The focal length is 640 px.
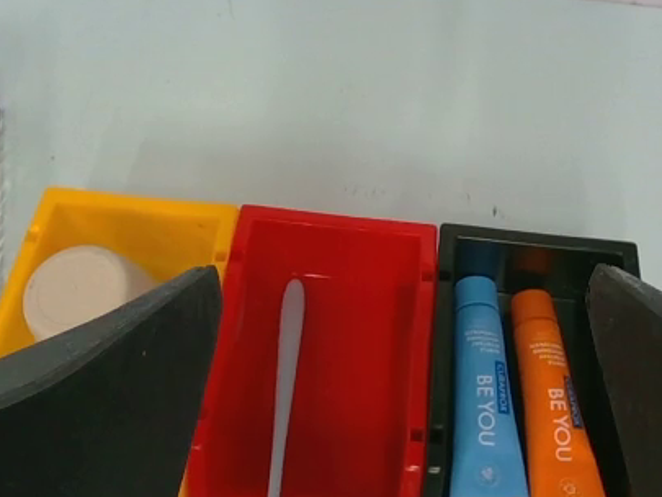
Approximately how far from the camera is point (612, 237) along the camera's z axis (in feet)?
1.496

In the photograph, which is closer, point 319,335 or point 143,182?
point 319,335

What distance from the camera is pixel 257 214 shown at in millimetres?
396

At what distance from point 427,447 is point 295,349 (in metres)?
0.119

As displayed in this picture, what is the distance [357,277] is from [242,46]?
9.65 inches

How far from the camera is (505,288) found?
42.1cm

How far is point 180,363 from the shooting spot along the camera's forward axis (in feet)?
0.420

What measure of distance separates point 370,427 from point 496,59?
0.326 m

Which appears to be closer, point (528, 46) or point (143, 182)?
point (143, 182)

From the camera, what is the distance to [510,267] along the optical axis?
399 mm

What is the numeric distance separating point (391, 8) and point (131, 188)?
275 millimetres

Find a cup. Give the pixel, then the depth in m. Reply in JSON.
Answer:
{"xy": [82, 286], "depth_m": 0.349}

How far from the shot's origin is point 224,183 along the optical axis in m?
0.497

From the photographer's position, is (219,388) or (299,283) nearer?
(219,388)

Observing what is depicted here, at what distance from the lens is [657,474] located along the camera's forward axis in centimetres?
10.7

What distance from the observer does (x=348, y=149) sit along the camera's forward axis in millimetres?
505

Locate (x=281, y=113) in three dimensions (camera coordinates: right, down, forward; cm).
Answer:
(-3.9, -11.0, 52.4)

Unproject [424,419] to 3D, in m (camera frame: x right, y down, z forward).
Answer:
(0.049, 0.089, 0.336)

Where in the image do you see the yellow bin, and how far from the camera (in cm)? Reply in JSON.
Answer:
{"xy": [123, 211], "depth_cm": 40.6}
